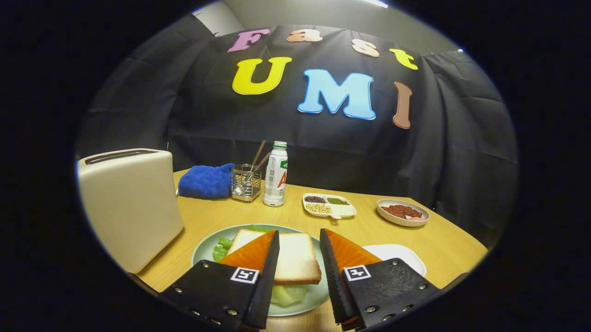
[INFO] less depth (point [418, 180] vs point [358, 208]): Point [358, 208].
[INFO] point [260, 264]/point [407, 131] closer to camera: Point [260, 264].
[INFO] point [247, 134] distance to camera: 64.1 cm.
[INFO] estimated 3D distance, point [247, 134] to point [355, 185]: 56.3 cm.
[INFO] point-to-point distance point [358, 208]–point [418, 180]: 51.3 cm.
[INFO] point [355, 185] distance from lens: 66.2 cm.
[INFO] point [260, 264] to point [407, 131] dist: 85.0 cm.
